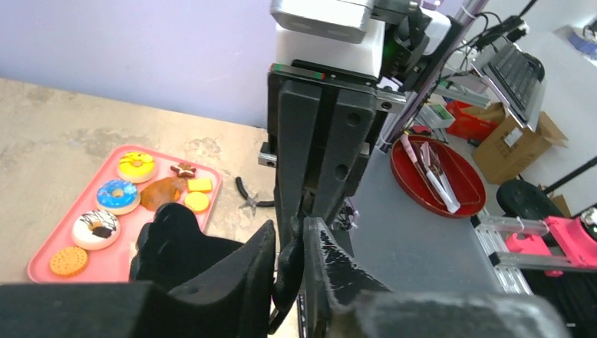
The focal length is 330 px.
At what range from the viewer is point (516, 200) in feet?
4.534

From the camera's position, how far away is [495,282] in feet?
2.495

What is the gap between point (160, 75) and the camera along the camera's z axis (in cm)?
78.7

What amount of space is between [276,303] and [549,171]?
9.511 ft

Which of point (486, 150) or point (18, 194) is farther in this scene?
point (486, 150)

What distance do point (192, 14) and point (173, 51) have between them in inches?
3.95

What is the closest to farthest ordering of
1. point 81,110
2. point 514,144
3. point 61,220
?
point 61,220 < point 81,110 < point 514,144

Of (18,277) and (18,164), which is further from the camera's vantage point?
(18,164)

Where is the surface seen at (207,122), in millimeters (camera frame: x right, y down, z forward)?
(-226, -116, 832)

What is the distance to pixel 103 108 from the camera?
29.78 inches

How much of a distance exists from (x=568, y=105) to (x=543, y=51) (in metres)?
0.555

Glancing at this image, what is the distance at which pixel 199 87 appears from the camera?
81.4 centimetres

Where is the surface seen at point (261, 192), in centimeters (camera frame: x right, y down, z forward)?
(-8.2, 5.2, 73.5)

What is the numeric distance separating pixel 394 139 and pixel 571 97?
2.205 m

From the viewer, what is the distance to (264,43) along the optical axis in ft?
2.444

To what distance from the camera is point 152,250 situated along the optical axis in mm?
137

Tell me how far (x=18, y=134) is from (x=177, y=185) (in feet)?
1.029

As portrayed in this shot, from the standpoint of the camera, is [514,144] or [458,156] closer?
[458,156]

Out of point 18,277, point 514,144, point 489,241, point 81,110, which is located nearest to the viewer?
point 18,277

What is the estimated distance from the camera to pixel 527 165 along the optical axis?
2.373 metres

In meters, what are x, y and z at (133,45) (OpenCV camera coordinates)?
(-0.360, -0.270, 0.732)

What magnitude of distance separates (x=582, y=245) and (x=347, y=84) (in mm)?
1038

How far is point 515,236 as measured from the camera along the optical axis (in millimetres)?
876
